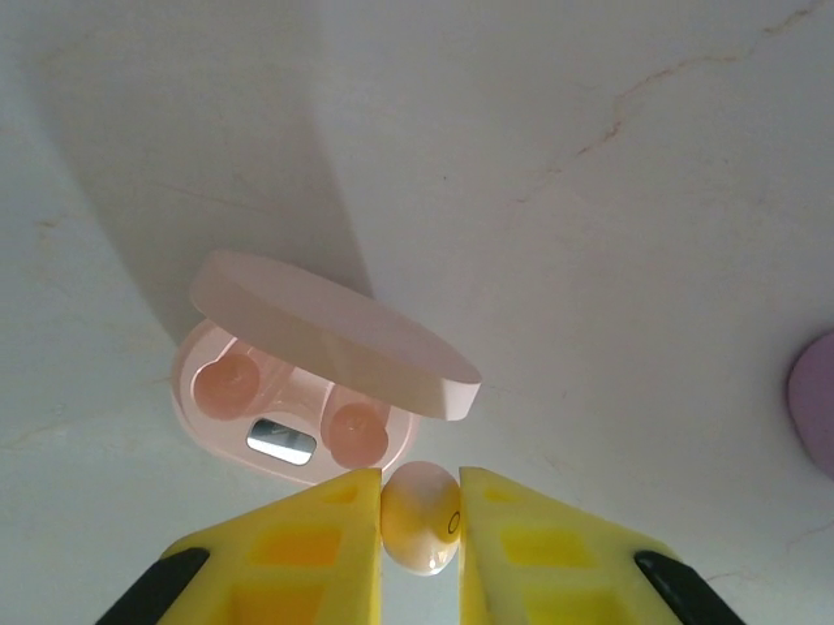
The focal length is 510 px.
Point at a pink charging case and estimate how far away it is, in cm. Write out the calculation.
Pixel: (334, 413)
Edge pixels: (188, 336), (417, 419)
Apparent size = sqrt((417 - 188)^2 + (419 - 336)^2) = 244 px
Real size ≈ 5.8 cm
Distance = focal length * real size / apparent size = 510 * 5.8 / 244 = 12.1 cm
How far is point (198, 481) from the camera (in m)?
0.14
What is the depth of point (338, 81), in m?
0.12
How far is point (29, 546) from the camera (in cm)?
13.5
